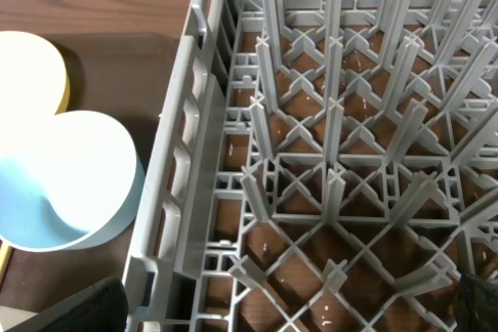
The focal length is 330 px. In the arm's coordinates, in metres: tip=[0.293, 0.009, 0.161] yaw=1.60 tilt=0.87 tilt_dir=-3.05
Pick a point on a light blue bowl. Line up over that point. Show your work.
Light blue bowl: at (65, 184)
Where the gripper would land: (300, 326)
Gap right in the image ≈ -0.209 m
Gap up in the image ≈ 0.114 m
Image right, in the arm's axes = (cos(yaw), sin(yaw)) = (cos(1.60), sin(1.60)) = (-0.029, 1.000)
Image up, in the arm's axes = (-sin(yaw), cos(yaw)) = (-1.000, -0.029)
Move = gap right · image right + gap up · image up = -0.209 · (-0.029, 1.000) + 0.114 · (-1.000, -0.029) = (-0.108, -0.212) m
Goal = tip + move = (0.293, 0.009) + (-0.108, -0.212) = (0.185, -0.203) m
Length of the move = √((-0.108)² + (-0.212)²) = 0.238 m
Lined up to begin with (within 0.02 m)? 0.238 ≥ 0.02, so no
